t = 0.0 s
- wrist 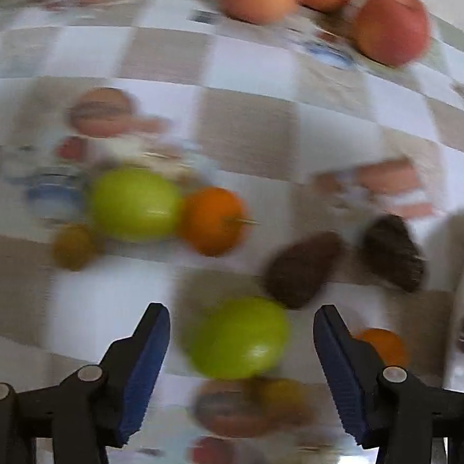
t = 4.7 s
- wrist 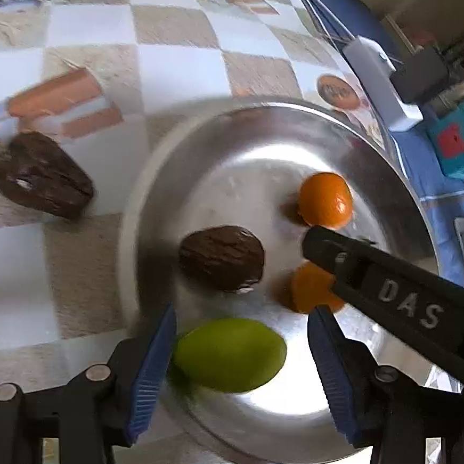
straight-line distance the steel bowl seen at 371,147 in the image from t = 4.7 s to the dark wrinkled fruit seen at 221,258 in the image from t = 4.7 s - 15 cm
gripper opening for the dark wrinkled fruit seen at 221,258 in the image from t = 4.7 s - 4 cm
